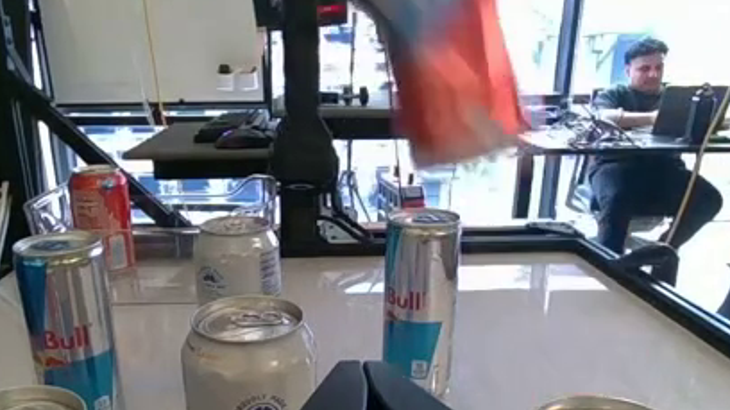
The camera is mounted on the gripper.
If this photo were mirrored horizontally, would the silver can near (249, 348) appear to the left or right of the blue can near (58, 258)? Left.
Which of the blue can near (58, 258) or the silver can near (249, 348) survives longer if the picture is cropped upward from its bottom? The blue can.
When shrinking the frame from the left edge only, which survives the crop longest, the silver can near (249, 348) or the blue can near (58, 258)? The silver can.
